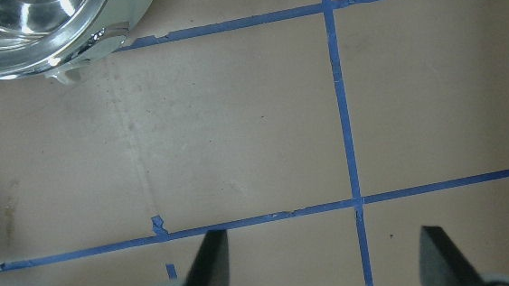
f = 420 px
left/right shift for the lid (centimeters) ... left 24.4
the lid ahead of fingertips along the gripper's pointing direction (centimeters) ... 24.0
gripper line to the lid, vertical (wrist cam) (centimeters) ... up 10.8
